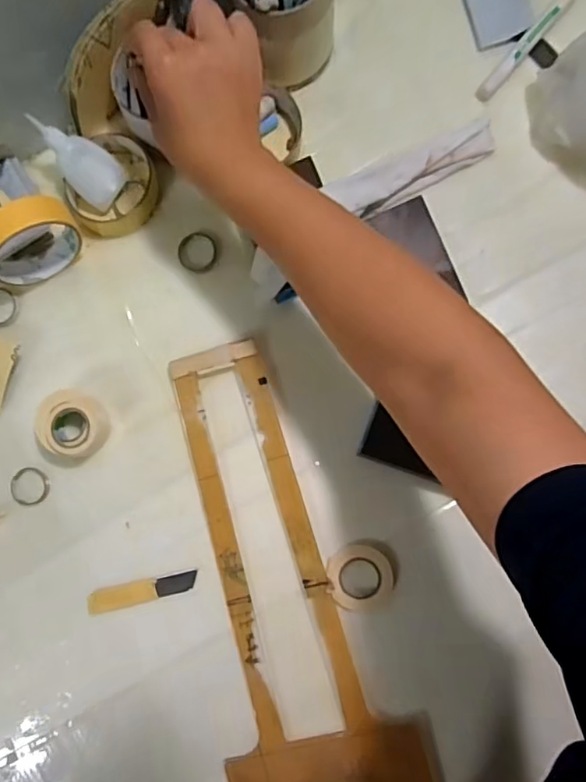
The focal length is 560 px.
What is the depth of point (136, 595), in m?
0.49
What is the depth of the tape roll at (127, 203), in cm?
49.4
